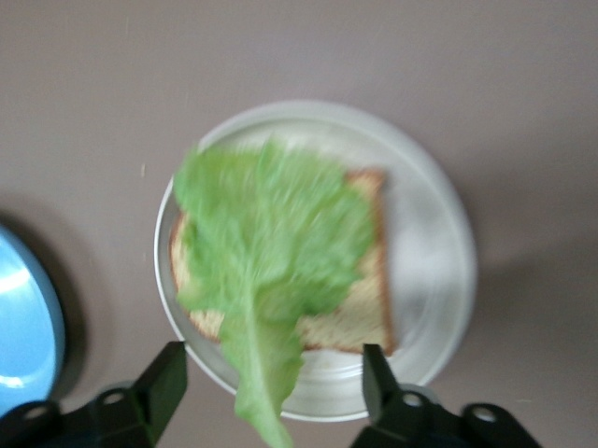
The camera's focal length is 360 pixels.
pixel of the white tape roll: Not in this picture.
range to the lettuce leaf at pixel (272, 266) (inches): 7.5
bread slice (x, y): (360, 299)
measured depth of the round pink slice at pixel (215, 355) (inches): Round pink slice not visible.
